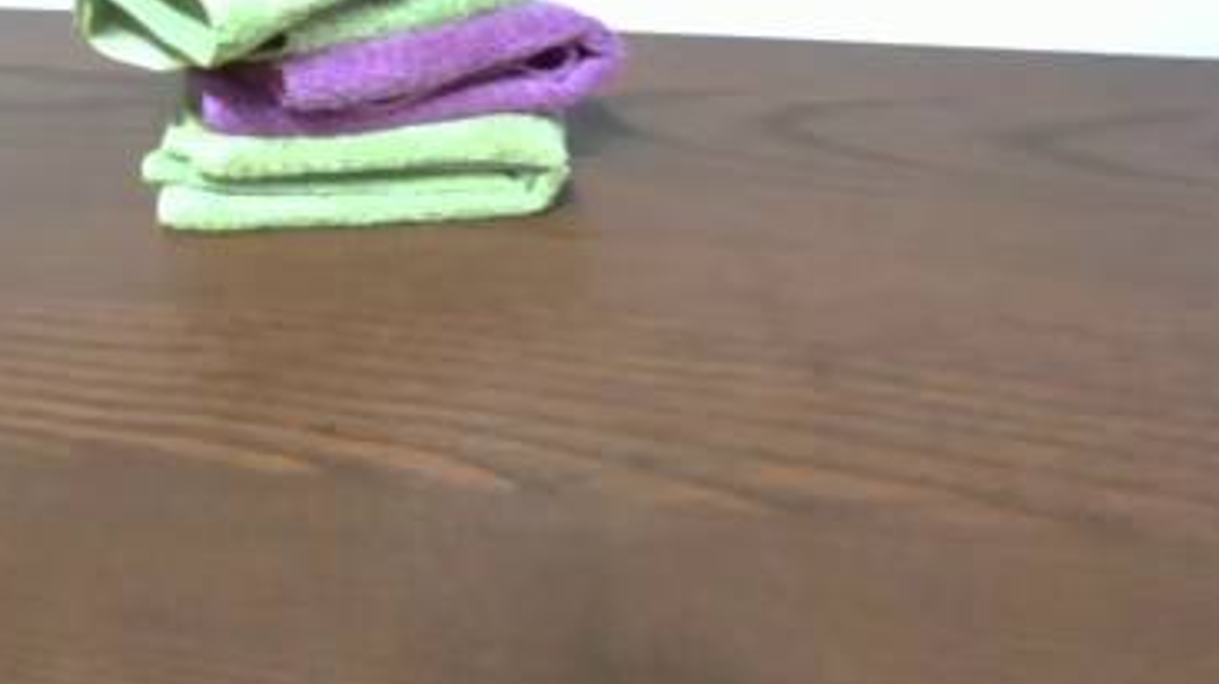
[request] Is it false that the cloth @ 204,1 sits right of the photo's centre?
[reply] yes
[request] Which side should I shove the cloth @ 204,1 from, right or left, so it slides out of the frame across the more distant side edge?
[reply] left
